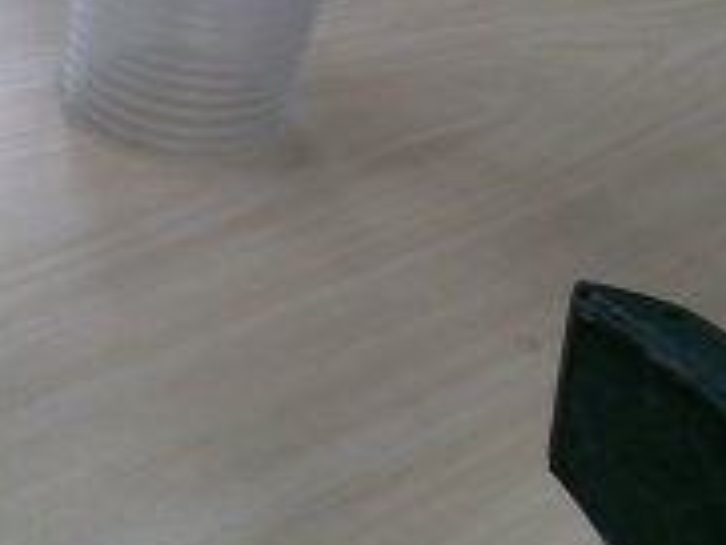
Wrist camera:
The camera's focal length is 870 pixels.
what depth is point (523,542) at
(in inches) approx. 7.2 inches
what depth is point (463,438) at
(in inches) approx. 7.8 inches
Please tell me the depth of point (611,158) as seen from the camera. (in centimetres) approx. 31.1 centimetres
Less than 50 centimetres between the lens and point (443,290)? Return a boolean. true
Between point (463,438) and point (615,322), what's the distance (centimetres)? approx. 10.6 centimetres
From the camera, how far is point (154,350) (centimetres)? approx. 18.8 centimetres
